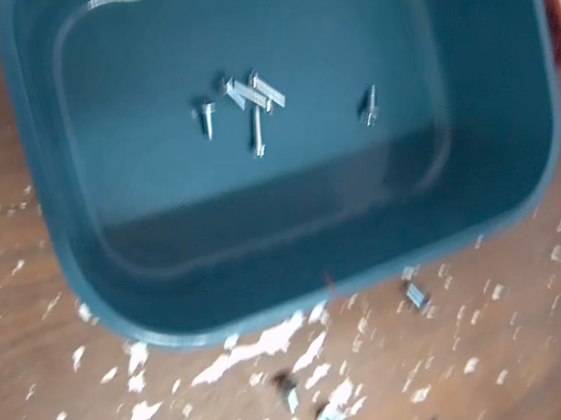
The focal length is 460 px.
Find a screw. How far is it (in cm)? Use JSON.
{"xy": [257, 116], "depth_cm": 24.9}
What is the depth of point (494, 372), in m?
0.301
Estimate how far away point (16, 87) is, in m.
0.157
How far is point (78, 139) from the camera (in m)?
0.223
